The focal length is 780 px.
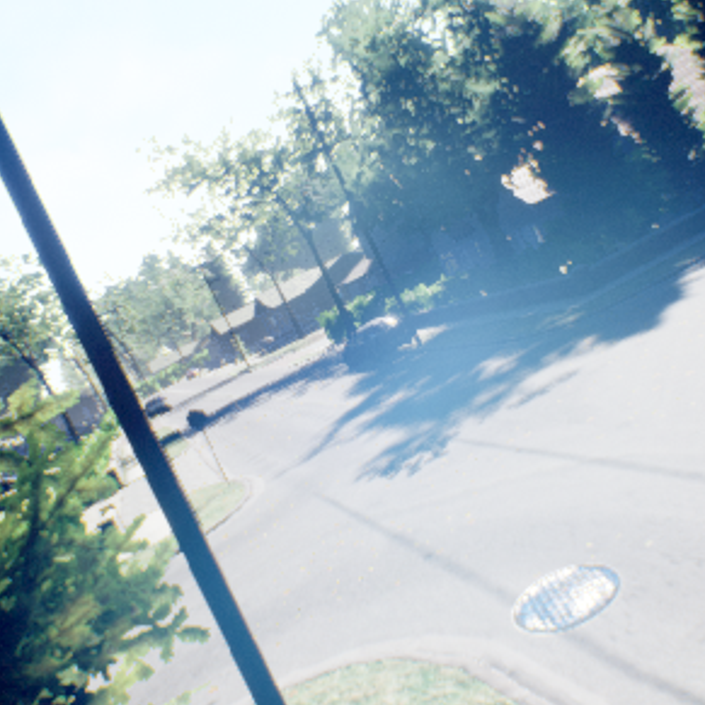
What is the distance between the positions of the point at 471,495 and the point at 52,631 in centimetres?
944

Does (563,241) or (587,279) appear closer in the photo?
(587,279)

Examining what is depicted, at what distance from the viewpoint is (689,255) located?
22.8 metres

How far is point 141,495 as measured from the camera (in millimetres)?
28529

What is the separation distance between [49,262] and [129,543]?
2661 millimetres

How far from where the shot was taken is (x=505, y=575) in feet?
30.1

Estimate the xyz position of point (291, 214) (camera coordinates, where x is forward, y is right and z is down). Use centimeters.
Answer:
(5341, -413, -978)

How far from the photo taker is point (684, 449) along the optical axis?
10.1 metres

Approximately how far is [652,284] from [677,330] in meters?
6.17

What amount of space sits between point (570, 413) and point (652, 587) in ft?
21.5

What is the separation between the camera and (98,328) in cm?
617

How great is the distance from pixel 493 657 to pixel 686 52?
3633 cm

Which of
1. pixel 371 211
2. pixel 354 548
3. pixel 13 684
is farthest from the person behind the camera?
pixel 371 211

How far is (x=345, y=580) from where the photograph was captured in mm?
11406

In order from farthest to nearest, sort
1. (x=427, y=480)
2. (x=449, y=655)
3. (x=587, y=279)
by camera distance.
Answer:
1. (x=587, y=279)
2. (x=427, y=480)
3. (x=449, y=655)

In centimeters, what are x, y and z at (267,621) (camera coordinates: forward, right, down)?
(1133, -117, 373)

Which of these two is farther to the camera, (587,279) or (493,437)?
(587,279)

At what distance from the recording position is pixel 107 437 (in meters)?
3.43

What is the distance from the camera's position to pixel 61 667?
11.4 ft

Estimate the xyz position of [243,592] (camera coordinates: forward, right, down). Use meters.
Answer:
(13.04, -1.74, 3.83)

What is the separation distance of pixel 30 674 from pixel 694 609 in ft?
18.6

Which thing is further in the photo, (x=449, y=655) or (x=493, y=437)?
(x=493, y=437)

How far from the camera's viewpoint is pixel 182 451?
34813 millimetres
